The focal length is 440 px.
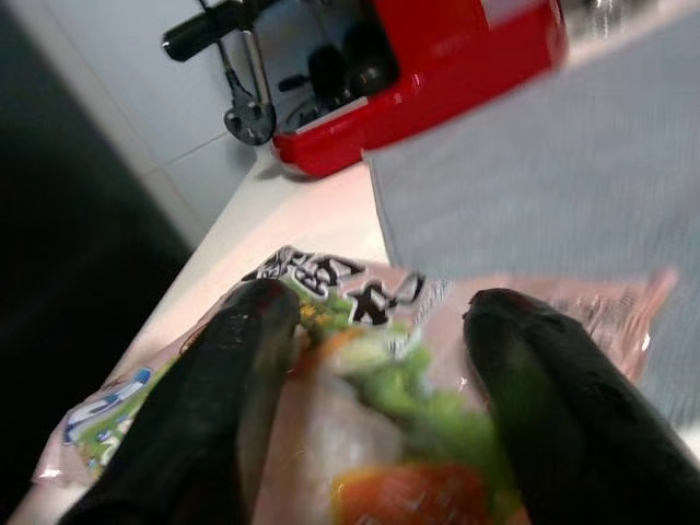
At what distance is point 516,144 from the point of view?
0.250m

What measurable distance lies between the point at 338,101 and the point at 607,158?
259 millimetres

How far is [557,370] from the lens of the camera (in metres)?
0.069

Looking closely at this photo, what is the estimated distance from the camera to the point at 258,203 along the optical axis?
40.5 cm

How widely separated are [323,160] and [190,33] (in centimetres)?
17.8

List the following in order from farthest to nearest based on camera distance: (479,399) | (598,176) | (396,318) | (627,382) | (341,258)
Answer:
(598,176), (341,258), (396,318), (479,399), (627,382)

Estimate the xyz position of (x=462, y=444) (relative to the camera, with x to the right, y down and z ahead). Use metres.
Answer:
(0.023, 0.038, 0.090)

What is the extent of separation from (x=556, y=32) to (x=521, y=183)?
0.617ft

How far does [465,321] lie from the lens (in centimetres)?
10.7

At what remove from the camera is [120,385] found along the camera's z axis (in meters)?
0.143

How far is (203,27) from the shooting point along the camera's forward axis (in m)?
0.397

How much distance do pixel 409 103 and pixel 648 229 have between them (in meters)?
0.228

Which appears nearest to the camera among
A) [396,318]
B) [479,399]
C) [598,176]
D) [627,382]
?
[627,382]

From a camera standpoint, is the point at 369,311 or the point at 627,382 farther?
the point at 369,311

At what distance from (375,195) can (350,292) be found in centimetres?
15.9

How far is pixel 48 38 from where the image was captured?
528 mm

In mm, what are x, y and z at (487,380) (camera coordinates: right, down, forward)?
(30, 26, 95)

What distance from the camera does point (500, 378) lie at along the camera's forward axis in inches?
3.50

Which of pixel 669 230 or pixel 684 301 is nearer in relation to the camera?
pixel 684 301

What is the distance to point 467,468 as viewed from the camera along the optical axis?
8.5cm

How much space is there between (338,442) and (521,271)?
94 mm

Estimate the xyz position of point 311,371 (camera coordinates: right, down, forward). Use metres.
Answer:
(-0.009, 0.029, 0.113)
